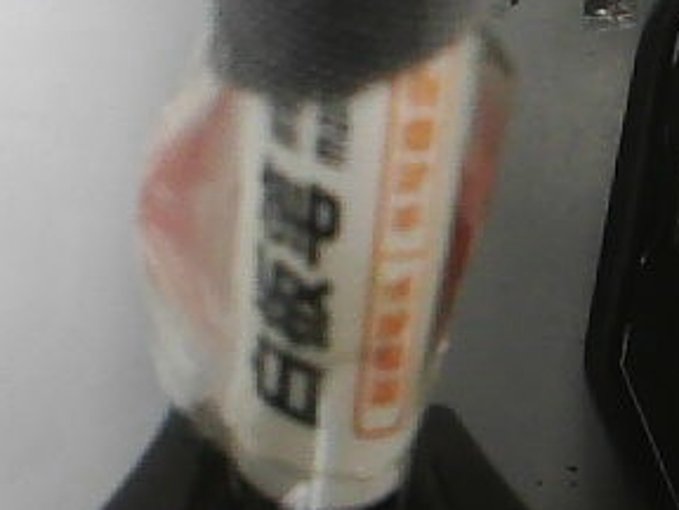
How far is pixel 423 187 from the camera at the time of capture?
91 mm

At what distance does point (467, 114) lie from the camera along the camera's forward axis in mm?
91

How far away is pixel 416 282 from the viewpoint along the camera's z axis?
3.76 inches

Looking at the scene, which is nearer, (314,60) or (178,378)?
(314,60)

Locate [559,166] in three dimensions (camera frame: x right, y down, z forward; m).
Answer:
(0.178, -0.072, 0.942)

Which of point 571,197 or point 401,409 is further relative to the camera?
point 571,197

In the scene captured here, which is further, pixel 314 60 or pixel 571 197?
pixel 571 197

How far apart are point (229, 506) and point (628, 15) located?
0.89 meters

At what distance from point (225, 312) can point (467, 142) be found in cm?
2.7

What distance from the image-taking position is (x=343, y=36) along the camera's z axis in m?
0.09

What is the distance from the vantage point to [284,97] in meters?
0.09

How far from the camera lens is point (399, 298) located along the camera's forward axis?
0.10m

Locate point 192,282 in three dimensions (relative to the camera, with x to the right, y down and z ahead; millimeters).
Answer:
(-14, 3, 110)

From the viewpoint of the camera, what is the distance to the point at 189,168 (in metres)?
0.11

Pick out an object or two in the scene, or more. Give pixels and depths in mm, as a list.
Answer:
- marker (328,301): 94 mm

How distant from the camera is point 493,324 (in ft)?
3.12

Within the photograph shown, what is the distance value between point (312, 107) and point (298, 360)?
0.02 meters
